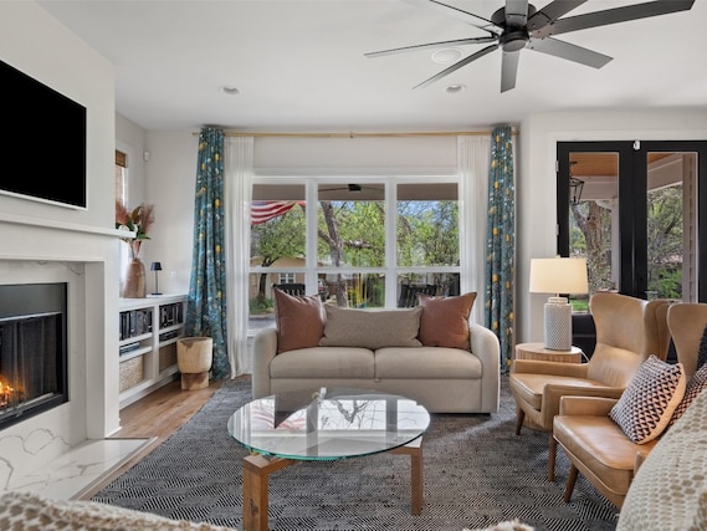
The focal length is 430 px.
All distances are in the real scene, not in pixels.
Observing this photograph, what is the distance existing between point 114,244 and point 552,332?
3151 mm

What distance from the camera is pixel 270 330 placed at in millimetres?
3454

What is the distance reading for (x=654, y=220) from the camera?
164 inches

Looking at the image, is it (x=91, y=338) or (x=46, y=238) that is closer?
(x=46, y=238)

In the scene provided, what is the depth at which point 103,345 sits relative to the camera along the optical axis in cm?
288

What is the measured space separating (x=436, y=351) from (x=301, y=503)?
1.62m

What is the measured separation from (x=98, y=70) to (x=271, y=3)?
4.37 feet

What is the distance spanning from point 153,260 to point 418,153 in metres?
3.07

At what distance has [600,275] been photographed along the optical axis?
4.20 metres

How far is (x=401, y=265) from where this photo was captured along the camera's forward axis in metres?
4.76

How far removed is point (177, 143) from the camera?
184 inches

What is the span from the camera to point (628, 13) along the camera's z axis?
187cm

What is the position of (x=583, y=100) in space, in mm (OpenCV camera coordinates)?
(2047, -1470, 3787)

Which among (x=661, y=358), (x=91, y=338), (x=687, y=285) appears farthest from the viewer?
(x=687, y=285)

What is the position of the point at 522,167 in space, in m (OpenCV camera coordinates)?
(1.75, -1.02, 4.42)

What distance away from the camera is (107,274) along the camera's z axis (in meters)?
2.90

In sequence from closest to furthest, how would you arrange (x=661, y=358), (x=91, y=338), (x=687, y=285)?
(x=661, y=358) → (x=91, y=338) → (x=687, y=285)

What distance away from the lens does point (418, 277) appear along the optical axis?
4.75 meters

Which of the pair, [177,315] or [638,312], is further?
[177,315]

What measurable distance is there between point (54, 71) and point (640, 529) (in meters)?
3.20

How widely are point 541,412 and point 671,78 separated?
2.86 metres

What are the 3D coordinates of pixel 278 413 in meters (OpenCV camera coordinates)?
(-0.39, 0.77, 2.27)

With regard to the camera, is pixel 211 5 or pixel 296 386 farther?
pixel 296 386
